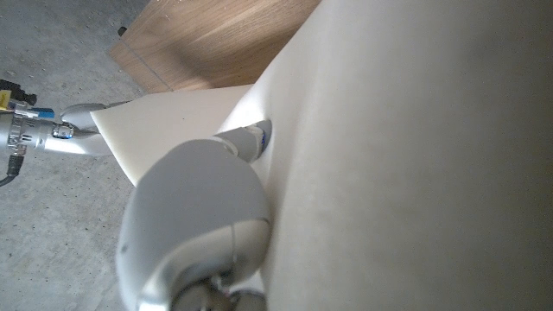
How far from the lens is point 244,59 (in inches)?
18.50

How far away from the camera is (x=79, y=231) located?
2.571 feet

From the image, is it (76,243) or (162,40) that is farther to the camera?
(76,243)

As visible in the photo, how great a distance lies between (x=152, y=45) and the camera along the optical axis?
600 millimetres

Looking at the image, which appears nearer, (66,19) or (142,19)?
(142,19)

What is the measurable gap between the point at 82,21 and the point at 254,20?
32.56 inches

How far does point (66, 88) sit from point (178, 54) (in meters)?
0.521

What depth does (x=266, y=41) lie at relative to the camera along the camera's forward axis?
15.75 inches

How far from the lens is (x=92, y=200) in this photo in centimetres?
80.6

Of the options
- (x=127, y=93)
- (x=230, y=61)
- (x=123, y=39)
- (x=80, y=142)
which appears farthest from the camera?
(x=127, y=93)

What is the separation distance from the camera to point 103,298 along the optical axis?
0.844 m

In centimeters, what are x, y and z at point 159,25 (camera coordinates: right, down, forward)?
(-30.2, -33.2, 51.4)

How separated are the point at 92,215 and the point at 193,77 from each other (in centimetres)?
69.9

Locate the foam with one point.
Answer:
(415, 155)

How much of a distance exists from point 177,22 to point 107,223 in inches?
32.78

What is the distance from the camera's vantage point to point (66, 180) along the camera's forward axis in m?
0.753

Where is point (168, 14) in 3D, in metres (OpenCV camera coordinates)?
(-0.254, -0.328, 0.468)

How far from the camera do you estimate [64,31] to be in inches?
28.12
